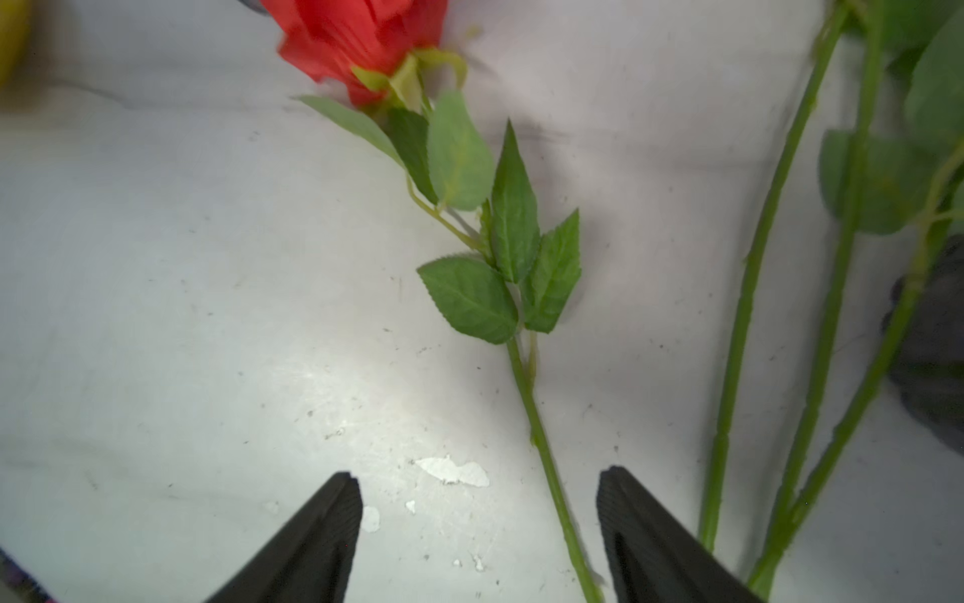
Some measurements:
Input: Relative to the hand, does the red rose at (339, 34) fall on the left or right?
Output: left
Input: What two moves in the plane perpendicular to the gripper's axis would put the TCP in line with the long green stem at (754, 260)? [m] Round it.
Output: 0.13 m right, then 0.03 m up
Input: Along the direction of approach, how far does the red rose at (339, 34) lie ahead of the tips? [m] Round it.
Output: approx. 0.09 m
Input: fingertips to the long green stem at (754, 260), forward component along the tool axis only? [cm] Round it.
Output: approx. 8 cm
